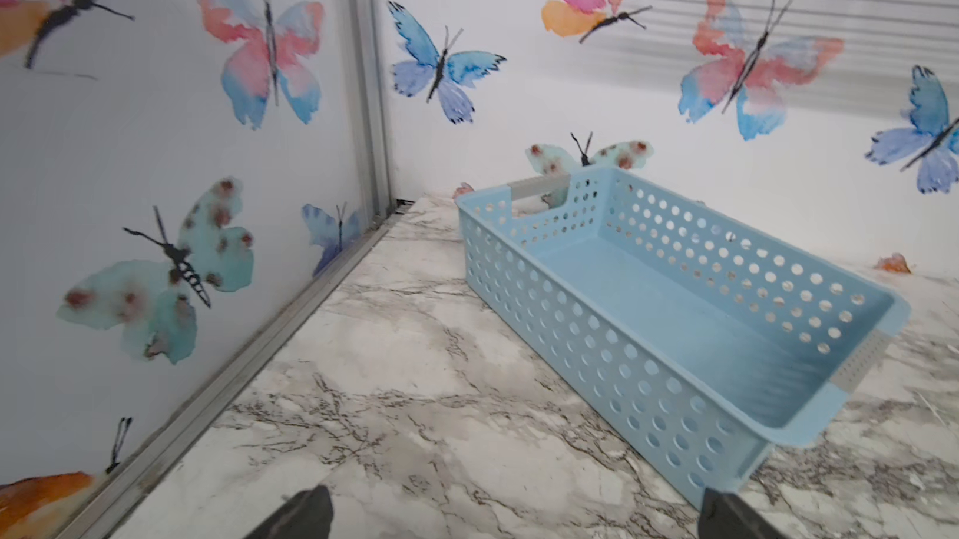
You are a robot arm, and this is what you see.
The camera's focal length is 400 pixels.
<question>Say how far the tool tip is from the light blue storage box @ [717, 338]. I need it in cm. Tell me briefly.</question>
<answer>Roughly 33cm.</answer>
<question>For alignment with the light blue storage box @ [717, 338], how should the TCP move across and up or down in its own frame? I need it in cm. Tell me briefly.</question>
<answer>Shift 19cm to the right and 12cm down.</answer>
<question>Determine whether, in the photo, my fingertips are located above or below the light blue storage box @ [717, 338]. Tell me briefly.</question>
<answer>The fingertips appear below the light blue storage box @ [717, 338] in the photo.</answer>
